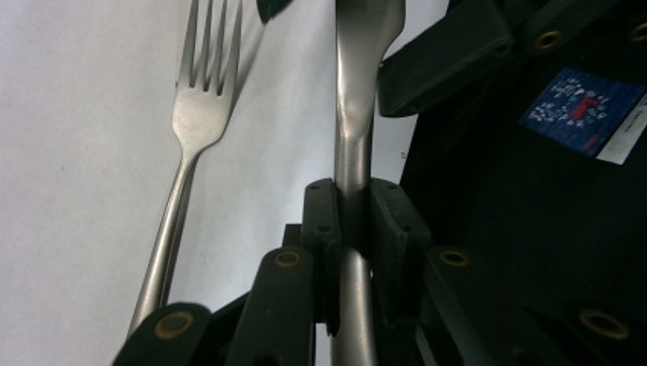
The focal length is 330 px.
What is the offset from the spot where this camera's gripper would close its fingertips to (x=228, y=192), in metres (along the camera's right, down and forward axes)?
(-0.052, -0.003, 0.036)

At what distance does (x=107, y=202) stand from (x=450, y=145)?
7.58 inches

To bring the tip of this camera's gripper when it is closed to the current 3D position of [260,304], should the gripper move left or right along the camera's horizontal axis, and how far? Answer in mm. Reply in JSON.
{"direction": "left", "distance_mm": 20}

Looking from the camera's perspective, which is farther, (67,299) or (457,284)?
(67,299)

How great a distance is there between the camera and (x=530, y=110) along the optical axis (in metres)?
0.20

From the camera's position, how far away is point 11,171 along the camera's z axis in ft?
0.44

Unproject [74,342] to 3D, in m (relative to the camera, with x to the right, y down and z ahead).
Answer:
(-0.105, 0.067, 0.138)

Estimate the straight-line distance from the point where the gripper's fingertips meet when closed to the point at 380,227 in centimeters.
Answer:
3.7

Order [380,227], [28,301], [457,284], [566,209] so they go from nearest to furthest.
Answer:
[457,284] < [380,227] < [28,301] < [566,209]

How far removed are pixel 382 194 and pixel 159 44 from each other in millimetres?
122

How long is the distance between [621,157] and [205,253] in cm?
21.4

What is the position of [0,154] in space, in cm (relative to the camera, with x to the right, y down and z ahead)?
(-13.0, -1.2, 13.2)

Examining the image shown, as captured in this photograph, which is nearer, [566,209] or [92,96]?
[92,96]

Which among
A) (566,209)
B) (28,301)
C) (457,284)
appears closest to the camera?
(457,284)

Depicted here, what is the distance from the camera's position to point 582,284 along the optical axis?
16.8 cm

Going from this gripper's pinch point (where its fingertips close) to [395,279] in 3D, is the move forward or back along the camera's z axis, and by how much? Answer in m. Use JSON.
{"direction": "back", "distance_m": 0.046}

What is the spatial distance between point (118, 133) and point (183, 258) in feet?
0.20

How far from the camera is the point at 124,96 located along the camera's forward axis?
14.1 centimetres

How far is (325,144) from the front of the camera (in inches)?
6.21

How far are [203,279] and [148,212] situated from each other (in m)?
0.04

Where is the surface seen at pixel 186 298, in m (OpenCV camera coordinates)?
(-0.061, 0.051, 0.146)

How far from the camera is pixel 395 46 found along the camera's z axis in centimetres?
16.3

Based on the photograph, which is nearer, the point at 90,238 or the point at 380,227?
the point at 380,227

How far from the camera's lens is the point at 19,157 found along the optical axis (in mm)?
134

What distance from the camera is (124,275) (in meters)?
0.14

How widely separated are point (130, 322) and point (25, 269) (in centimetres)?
4.7

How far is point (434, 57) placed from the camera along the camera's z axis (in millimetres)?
100
